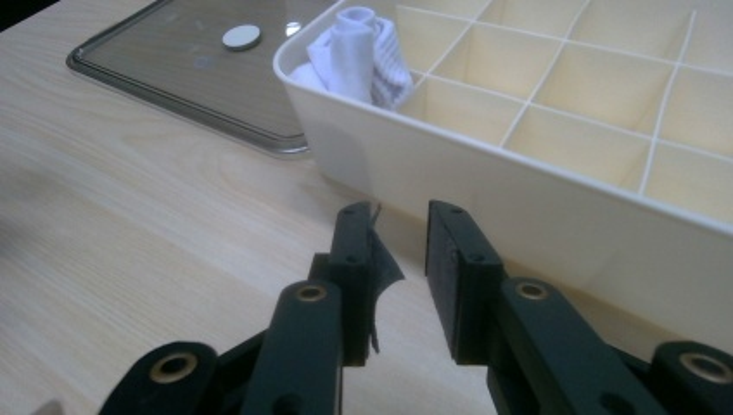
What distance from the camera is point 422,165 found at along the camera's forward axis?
0.162 metres

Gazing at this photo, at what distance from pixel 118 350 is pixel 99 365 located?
0.010 meters

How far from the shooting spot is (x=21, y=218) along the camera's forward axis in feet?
0.808

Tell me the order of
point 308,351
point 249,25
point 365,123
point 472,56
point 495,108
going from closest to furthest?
point 308,351 → point 365,123 → point 495,108 → point 472,56 → point 249,25

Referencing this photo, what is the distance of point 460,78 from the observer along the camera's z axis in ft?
0.852

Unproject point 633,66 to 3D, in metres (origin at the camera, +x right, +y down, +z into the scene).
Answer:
(0.146, -0.077, 0.203)

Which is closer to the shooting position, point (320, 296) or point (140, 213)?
point (320, 296)

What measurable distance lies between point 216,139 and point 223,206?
0.063 meters

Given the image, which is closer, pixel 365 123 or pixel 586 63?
pixel 365 123

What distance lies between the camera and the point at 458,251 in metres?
0.077

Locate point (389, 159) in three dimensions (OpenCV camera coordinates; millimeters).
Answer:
(11, -22, 174)

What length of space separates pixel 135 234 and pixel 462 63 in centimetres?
23.5

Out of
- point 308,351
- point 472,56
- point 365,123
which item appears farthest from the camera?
point 472,56

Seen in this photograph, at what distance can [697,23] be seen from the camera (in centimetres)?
21.9

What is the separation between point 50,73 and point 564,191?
1.445 feet

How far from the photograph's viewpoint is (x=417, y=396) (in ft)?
0.526

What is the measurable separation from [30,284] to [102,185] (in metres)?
0.073

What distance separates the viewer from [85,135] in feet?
0.948

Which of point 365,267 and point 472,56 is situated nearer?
point 365,267

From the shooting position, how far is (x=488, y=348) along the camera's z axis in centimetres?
7.5

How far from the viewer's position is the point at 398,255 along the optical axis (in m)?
0.200

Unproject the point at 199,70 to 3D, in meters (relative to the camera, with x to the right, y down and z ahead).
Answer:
(-0.143, -0.118, 0.323)

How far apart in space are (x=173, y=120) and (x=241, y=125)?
59mm
